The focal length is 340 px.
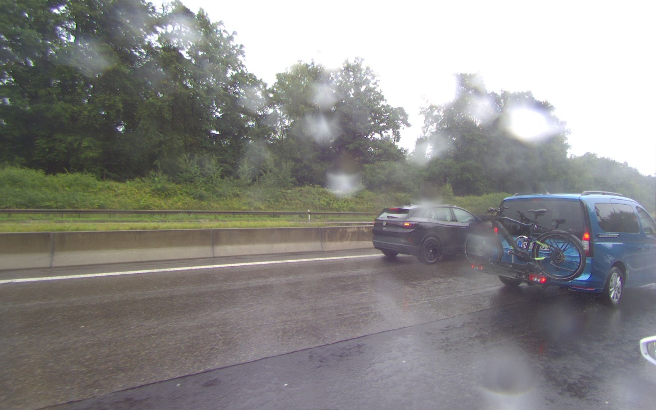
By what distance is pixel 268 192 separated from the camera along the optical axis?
38.5 m

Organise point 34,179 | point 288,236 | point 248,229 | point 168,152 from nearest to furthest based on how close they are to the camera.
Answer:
point 248,229 < point 288,236 < point 34,179 < point 168,152

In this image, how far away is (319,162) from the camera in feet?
170

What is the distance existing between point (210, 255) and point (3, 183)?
29317 millimetres

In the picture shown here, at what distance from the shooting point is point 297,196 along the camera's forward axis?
4039 cm

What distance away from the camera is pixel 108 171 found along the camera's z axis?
37.0 metres

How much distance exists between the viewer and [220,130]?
50737mm

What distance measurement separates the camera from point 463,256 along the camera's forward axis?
5.89 m

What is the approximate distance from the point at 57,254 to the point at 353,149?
49.0 metres

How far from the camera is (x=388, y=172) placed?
63417 mm

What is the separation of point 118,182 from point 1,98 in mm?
12606

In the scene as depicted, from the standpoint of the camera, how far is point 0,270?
23.1 ft

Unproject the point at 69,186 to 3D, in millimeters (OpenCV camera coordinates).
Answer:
(-22755, -1739, 29302)

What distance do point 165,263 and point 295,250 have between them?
12.2 ft

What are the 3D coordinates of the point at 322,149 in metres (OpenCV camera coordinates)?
(-1.49, -9.83, 59.29)

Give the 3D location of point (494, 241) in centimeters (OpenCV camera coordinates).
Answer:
(269, 54, 553)

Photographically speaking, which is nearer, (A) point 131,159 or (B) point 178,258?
(B) point 178,258

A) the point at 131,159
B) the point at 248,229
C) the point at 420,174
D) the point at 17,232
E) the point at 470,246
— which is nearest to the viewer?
the point at 470,246

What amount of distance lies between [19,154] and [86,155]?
6768 millimetres

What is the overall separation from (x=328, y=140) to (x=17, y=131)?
36.9 meters

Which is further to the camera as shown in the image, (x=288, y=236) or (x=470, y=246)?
(x=288, y=236)

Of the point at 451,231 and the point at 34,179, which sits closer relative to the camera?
the point at 451,231

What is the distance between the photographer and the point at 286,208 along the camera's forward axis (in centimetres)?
3824
